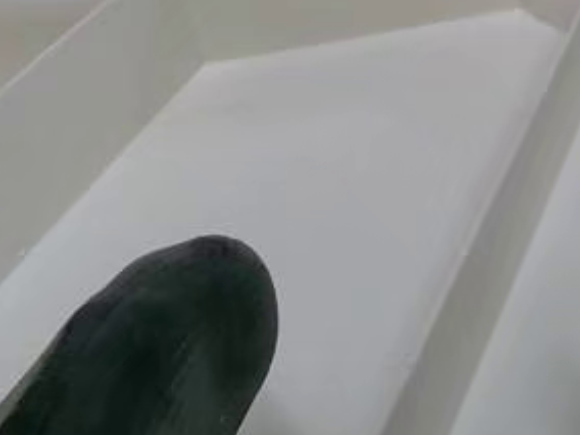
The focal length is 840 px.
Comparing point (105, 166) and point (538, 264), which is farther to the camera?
point (105, 166)

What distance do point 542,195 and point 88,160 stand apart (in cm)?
10.4

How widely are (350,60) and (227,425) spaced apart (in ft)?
0.456

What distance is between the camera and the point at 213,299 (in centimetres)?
8.7

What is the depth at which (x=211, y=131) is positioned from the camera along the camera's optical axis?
208mm

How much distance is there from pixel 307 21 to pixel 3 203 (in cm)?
8.8

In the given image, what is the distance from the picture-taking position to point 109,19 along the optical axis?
0.202 m

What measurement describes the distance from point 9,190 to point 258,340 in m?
0.101

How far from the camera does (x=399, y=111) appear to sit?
19.5 centimetres

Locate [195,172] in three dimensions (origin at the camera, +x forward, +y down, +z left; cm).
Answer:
(19.9, -1.0, 2.2)

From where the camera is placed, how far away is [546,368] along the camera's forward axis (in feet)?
0.440

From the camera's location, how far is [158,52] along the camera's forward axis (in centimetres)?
21.4

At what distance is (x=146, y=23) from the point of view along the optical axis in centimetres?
21.0

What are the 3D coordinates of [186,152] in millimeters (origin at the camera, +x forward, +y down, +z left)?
(205, -16, 24)

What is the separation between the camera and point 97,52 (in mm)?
201

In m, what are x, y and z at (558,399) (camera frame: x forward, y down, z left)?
(0.129, 0.030, -0.044)

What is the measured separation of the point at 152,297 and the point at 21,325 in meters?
0.095

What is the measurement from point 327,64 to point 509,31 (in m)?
0.048

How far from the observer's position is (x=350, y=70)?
0.211 m
